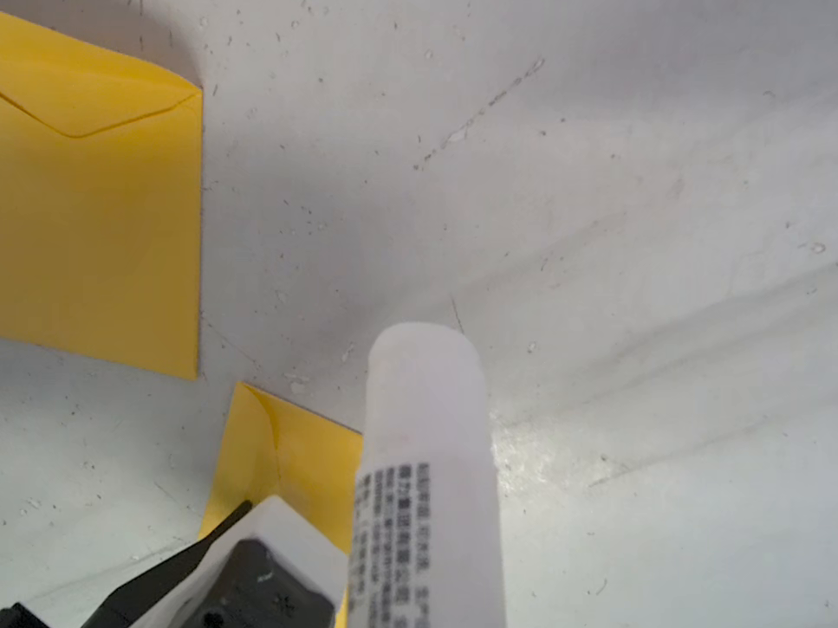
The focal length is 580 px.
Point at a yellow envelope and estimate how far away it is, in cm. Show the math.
Location: (80, 126)
Endpoints: (59, 348), (63, 35)
Apparent span = sqrt((63 - 59)^2 + (348 - 35)^2) = 313 px
Actual span: about 12.1 cm
Distance = focal length * actual span / apparent span = 580 * 12.1 / 313 = 22.4 cm
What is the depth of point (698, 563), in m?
0.232
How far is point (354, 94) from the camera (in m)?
0.208
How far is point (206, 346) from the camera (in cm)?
24.8
